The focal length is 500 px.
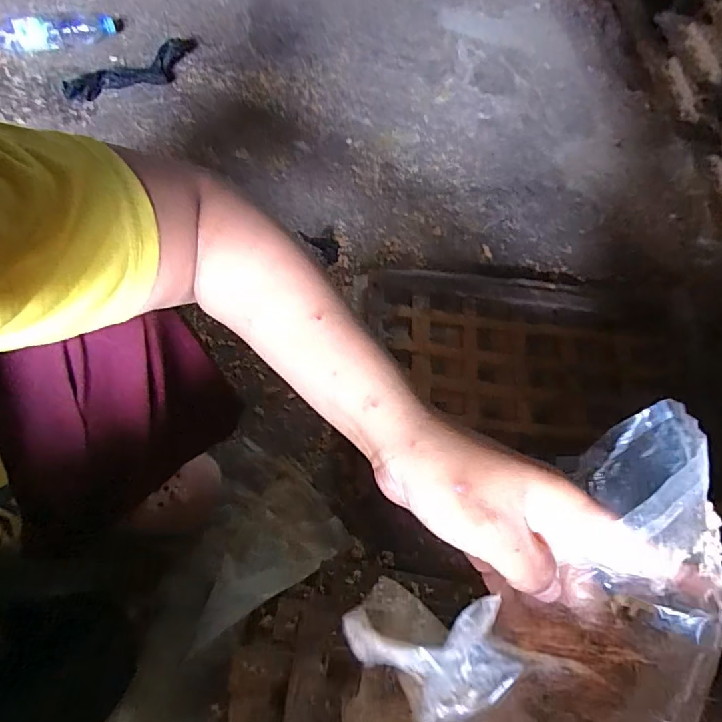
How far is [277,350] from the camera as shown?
0.998 ft

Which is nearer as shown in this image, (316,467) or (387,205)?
(316,467)

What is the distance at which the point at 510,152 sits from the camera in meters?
1.17

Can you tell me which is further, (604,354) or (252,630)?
(604,354)

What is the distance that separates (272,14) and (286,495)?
1337 mm

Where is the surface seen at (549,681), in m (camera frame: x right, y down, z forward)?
(0.080, 0.135, 0.211)

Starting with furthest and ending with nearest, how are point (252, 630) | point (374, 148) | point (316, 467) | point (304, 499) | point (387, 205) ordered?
point (374, 148), point (387, 205), point (316, 467), point (304, 499), point (252, 630)

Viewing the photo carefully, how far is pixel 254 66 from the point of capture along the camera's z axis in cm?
122.0

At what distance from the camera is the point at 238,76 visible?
1192 millimetres

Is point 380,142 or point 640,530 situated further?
point 380,142

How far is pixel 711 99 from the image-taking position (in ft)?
3.13

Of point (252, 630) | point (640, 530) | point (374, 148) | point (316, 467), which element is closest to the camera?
point (640, 530)

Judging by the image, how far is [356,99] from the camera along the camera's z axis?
123.5 centimetres

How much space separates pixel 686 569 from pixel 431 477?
117 millimetres

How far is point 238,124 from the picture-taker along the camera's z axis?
1.15 m

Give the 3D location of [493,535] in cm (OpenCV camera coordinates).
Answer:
(5.7, 7.5, 21.4)

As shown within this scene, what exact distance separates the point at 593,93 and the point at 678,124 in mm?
312

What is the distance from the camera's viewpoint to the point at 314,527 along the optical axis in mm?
642

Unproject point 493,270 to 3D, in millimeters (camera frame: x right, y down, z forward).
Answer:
(259, -178, 976)

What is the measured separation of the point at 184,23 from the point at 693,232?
1.27m

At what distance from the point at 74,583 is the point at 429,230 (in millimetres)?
825

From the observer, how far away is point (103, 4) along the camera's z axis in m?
1.20

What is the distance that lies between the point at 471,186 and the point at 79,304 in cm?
100.0
